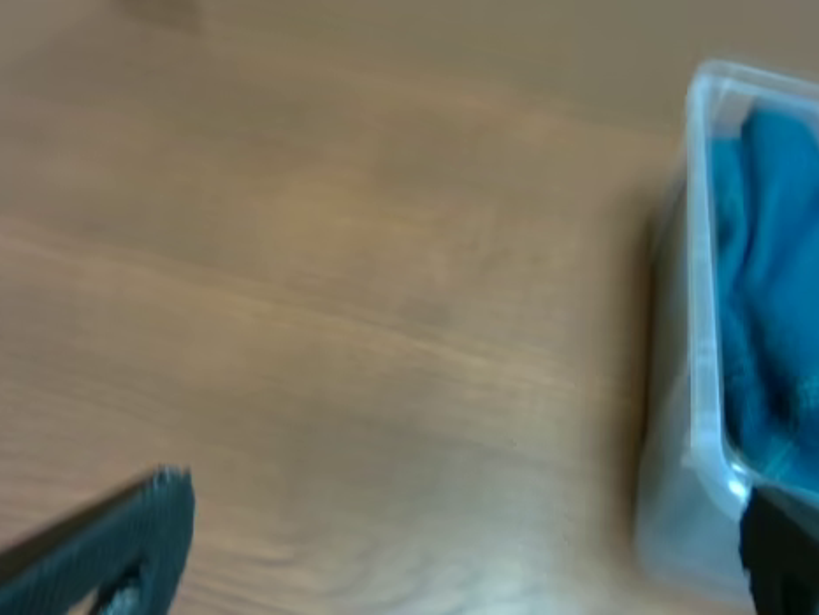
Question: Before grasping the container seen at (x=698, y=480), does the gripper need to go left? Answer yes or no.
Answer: No

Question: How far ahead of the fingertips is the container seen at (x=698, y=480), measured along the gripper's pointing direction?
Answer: 13.0 cm

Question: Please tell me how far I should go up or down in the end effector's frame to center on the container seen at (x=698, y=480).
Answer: Down 12.0 cm

